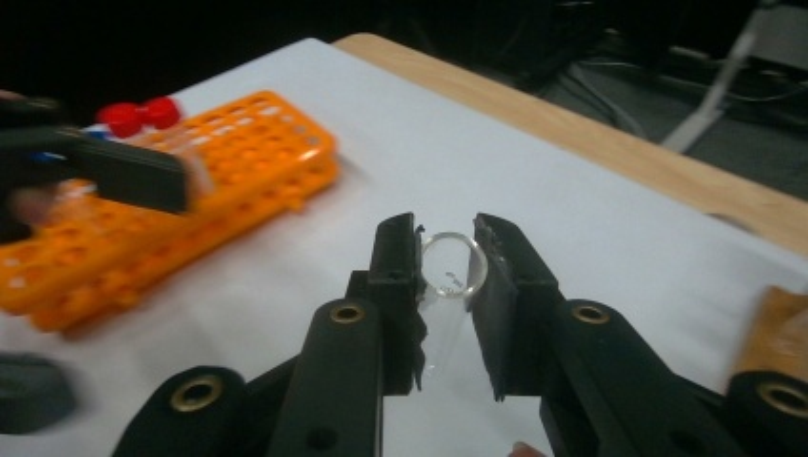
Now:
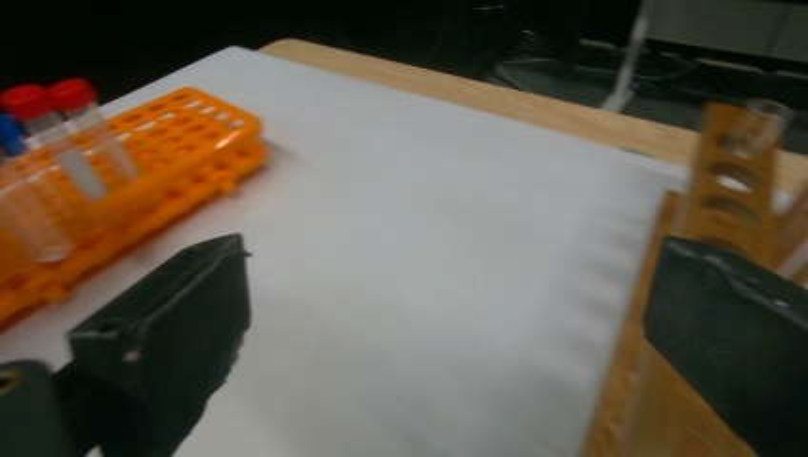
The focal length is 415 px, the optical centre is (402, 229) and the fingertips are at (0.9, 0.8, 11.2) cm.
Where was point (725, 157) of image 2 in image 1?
out of view
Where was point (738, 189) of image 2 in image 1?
out of view
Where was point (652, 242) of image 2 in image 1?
[744, 344]
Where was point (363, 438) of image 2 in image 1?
out of view
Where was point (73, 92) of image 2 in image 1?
[166, 113]
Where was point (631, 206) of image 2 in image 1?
[722, 293]
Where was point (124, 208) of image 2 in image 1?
[197, 221]
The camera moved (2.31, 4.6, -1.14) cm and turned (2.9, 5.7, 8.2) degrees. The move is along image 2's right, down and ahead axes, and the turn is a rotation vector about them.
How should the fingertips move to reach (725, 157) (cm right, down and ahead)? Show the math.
Same point in image 1: out of view, so can't triangulate
Estimated depth ≈ 21.1 cm
Right of the camera ≈ 16.6 cm
Down from the camera ≈ -3.7 cm
Offset = (right, down, depth) - fingertips = (16.6, -3.7, 21.1) - (0.9, 0.8, 11.2) = (15.7, -4.5, 9.9) cm
Between the fingers? no
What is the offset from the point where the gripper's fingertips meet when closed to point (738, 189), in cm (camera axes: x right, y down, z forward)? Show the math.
Same point in image 1: out of view, so can't triangulate
Estimated depth ≈ 19.5 cm
Right of the camera ≈ 16.0 cm
Down from the camera ≈ -1.9 cm
Offset = (right, down, depth) - fingertips = (16.0, -1.9, 19.5) - (0.9, 0.8, 11.2) = (15.1, -2.7, 8.3) cm
Between the fingers? no
